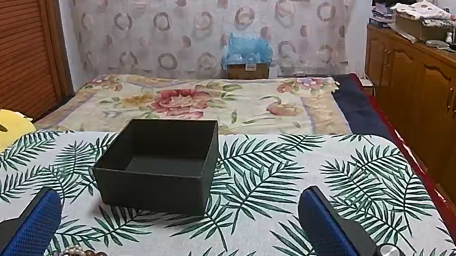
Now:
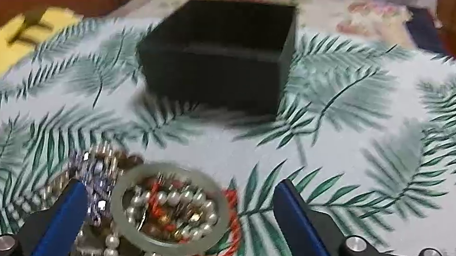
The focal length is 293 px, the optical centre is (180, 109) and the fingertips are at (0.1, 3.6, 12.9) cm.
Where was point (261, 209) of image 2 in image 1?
out of view
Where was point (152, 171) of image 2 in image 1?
out of view
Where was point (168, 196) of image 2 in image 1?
out of view
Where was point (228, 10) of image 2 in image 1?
[161, 129]
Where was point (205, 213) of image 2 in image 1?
out of view
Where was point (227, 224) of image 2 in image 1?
out of view
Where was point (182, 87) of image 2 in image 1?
[129, 199]
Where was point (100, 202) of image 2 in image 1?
out of view
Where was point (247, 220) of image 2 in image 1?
out of view
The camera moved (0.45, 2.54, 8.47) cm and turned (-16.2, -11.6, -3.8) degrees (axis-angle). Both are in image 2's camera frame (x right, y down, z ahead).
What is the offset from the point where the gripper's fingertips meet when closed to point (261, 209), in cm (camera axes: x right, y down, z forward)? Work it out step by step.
In image 1: out of view, so can't triangulate
Depth ≈ 17.5 cm
Right of the camera ≈ 5.2 cm
Down from the camera ≈ 6.4 cm
Offset = (right, down, depth) − fingertips = (5.2, 6.4, 17.5) − (0.1, 3.6, 12.9) = (5.1, 2.8, 4.6) cm
Would the fingertips close on that exact spot? no
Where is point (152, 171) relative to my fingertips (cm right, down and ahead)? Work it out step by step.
In image 1: out of view, so can't triangulate
Depth ≈ 18.7 cm
Right of the camera = (x − centre x) × depth / focal length = (152 − 180) × 18.7 / 293 = -1.8 cm
Down from the camera = (y − centre y) × depth / focal length = (171 − 109) × 18.7 / 293 = 4.0 cm
Offset = (right, down, depth) − fingertips = (-1.8, 4.0, 18.7) − (0.1, 3.6, 12.9) = (-1.9, 0.4, 5.8) cm
Would the fingertips close on that exact spot? no
